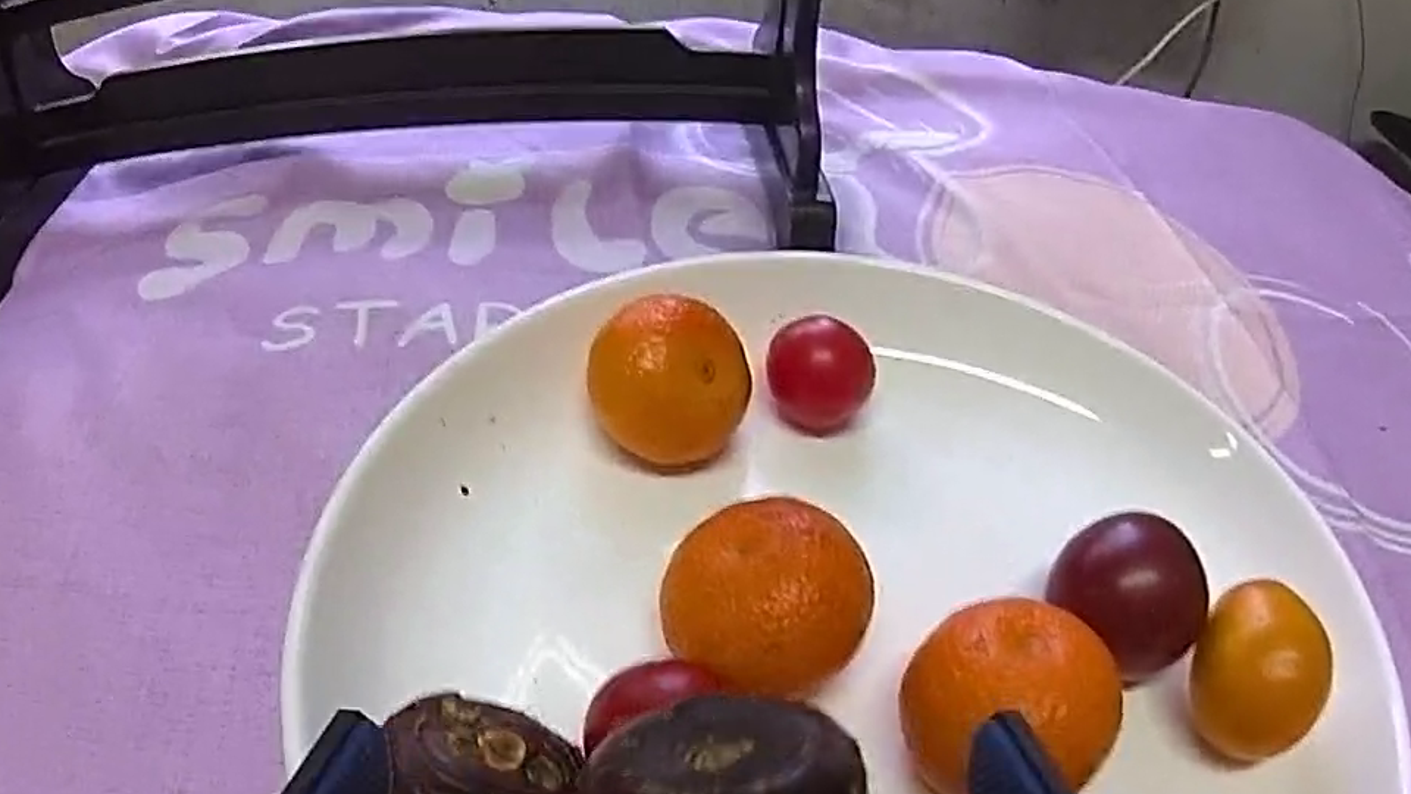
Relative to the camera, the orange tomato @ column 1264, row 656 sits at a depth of 16.7 centimetres.
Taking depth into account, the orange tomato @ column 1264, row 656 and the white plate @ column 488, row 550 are 18.3 centimetres apart.
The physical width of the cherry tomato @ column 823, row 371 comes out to 3.0 centimetres.
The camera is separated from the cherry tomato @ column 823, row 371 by 24.0 centimetres.
